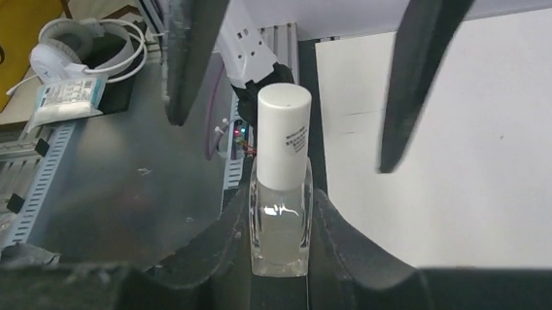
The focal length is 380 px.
> Between the white cap at (283, 101) and the small bottle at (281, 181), which is wider in real life?
small bottle
> For moving the white cap at (283, 101) to the small bottle, state the direction in the image: up or down.
down
